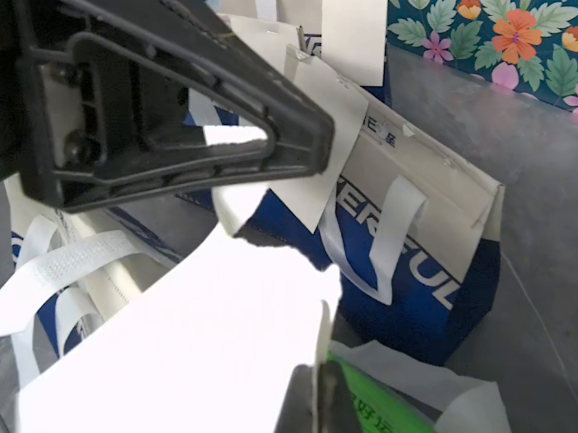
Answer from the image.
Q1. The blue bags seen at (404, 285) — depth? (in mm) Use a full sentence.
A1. The depth of the blue bags seen at (404, 285) is 342 mm.

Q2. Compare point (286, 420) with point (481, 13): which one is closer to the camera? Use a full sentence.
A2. Measured from the camera, the closer of point (286, 420) and point (481, 13) is point (286, 420).

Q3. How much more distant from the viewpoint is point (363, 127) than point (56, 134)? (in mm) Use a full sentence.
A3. Compared with point (56, 134), point (363, 127) is farther from the lens by 195 mm.

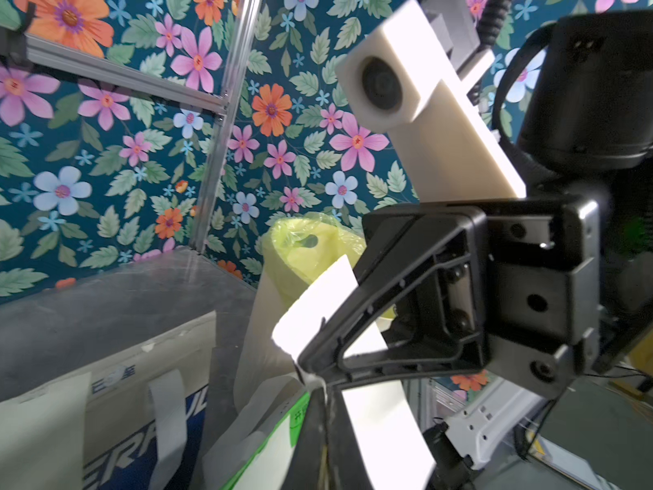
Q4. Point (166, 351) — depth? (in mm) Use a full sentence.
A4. The depth of point (166, 351) is 241 mm.

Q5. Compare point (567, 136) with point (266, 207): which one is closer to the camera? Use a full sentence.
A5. Measured from the camera, the closer of point (567, 136) and point (266, 207) is point (567, 136).

